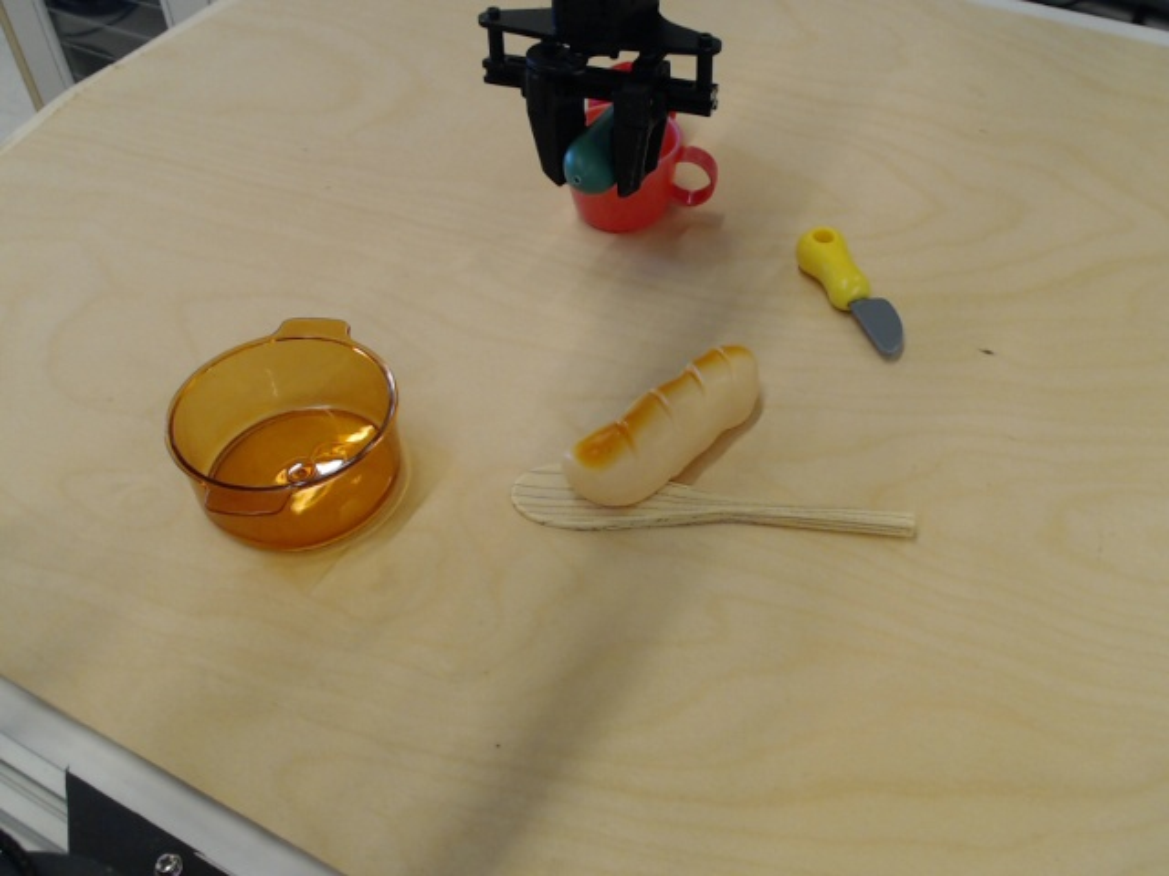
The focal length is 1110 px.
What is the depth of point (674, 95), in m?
0.44
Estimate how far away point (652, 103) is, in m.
0.44
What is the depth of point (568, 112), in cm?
47.6
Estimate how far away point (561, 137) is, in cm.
47.5
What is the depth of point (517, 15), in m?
0.46
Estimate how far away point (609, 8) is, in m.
0.42
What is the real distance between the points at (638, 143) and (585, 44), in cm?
4.4
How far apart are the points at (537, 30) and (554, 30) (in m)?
0.01
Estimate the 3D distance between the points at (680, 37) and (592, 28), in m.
0.03
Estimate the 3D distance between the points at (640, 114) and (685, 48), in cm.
3.1
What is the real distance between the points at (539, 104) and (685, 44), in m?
0.07
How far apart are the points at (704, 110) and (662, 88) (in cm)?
1.9
